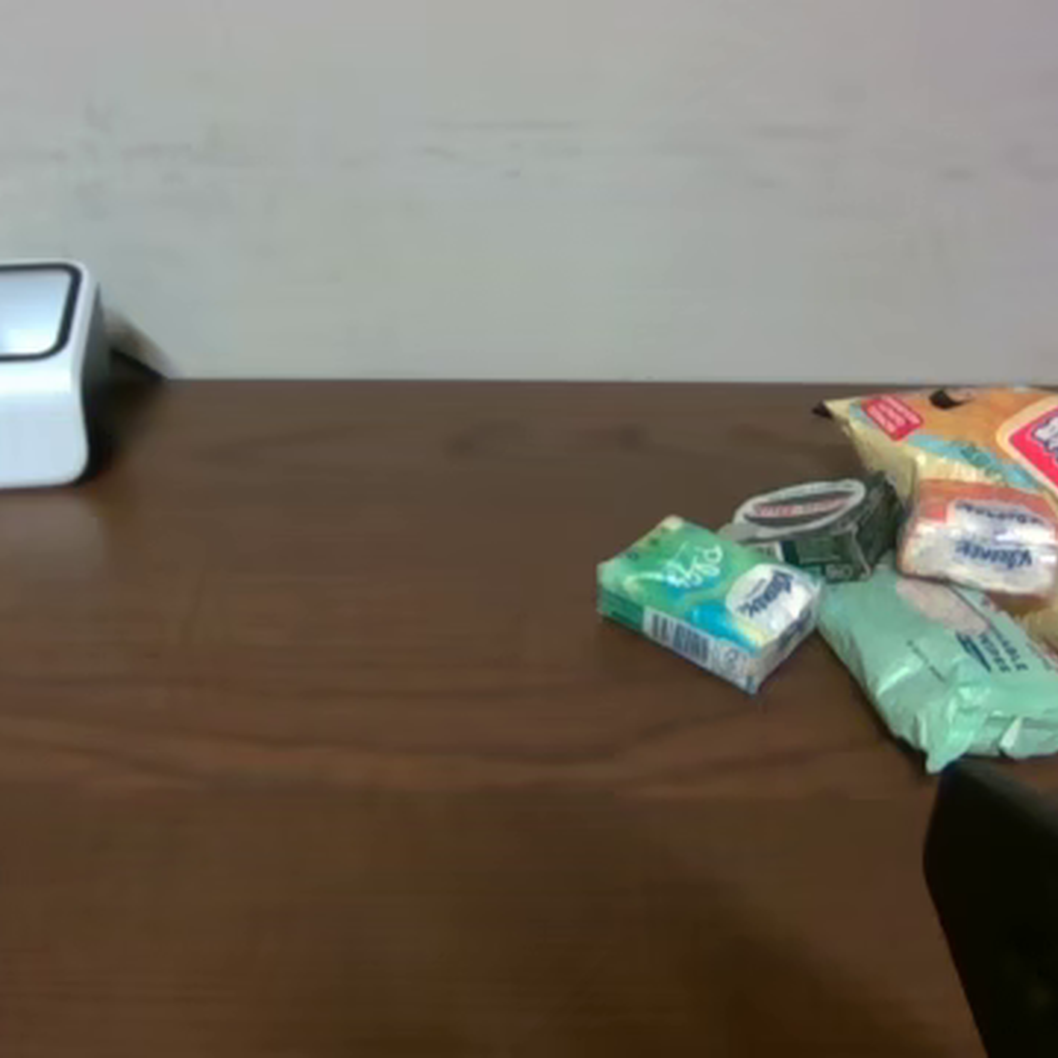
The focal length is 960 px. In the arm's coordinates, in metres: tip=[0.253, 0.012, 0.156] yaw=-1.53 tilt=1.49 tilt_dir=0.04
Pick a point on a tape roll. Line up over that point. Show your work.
Tape roll: pixel (815, 524)
Spot straight below the gripper: below the image
Gap right in the image ≈ 0.164 m
Gap up in the image ≈ 0.284 m
Image right, in the arm's axes = (cos(yaw), sin(yaw)) = (cos(-1.53), sin(-1.53)) = (0.041, -0.999)
Image up, in the arm's axes = (-sin(yaw), cos(yaw)) = (0.999, 0.041)
Move = gap right * image right + gap up * image up = 0.164 * (0.041, -0.999) + 0.284 * (0.999, 0.041) = (0.290, -0.152) m
New position = tip + move = (0.253, 0.012) + (0.290, -0.152) = (0.543, -0.140) m
Distance to move = sqrt(0.290^2 + (-0.152)^2) = 0.327 m
Lined up before moving (within 0.02 m)? 0.327 >= 0.02, so no
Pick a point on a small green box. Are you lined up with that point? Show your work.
Small green box: pixel (712, 601)
Spot straight below the gripper: below the image
Gap right in the image ≈ 0.111 m
Gap up in the image ≈ 0.241 m
Image right, in the arm's axes = (cos(yaw), sin(yaw)) = (cos(-1.53), sin(-1.53)) = (0.041, -0.999)
Image up, in the arm's axes = (-sin(yaw), cos(yaw)) = (0.999, 0.041)
Move = gap right * image right + gap up * image up = 0.111 * (0.041, -0.999) + 0.241 * (0.999, 0.041) = (0.245, -0.101) m
New position = tip + move = (0.253, 0.012) + (0.245, -0.101) = (0.498, -0.089) m
Distance to move = sqrt(0.245^2 + (-0.101)^2) = 0.265 m
Lined up (within 0.02 m)? 0.265 >= 0.02, so no
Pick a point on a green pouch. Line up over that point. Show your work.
Green pouch: pixel (962, 674)
Spot straight below the gripper: below the image
Gap right in the image ≈ 0.184 m
Gap up in the image ≈ 0.194 m
Image right, in the arm's axes = (cos(yaw), sin(yaw)) = (cos(-1.53), sin(-1.53)) = (0.041, -0.999)
Image up, in the arm's axes = (-sin(yaw), cos(yaw)) = (0.999, 0.041)
Move = gap right * image right + gap up * image up = 0.184 * (0.041, -0.999) + 0.194 * (0.999, 0.041) = (0.201, -0.176) m
New position = tip + move = (0.253, 0.012) + (0.201, -0.176) = (0.454, -0.164) m
Distance to move = sqrt(0.201^2 + (-0.176)^2) = 0.267 m
Lined up before moving (within 0.02 m)? 0.267 >= 0.02, so no
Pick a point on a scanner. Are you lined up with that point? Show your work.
Scanner: pixel (7, 374)
Spot straight below the gripper: below the image
Gap right in the image ≈ -0.199 m
Gap up in the image ≈ 0.364 m
Image right, in the arm's axes = (cos(yaw), sin(yaw)) = (cos(-1.53), sin(-1.53)) = (0.041, -0.999)
Image up, in the arm's axes = (-sin(yaw), cos(yaw)) = (0.999, 0.041)
Move = gap right * image right + gap up * image up = -0.199 * (0.041, -0.999) + 0.364 * (0.999, 0.041) = (0.355, 0.214) m
New position = tip + move = (0.253, 0.012) + (0.355, 0.214) = (0.608, 0.226) m
Distance to move = sqrt(0.355^2 + 0.214^2) = 0.415 m
Lined up (within 0.02 m)? 0.415 >= 0.02, so no
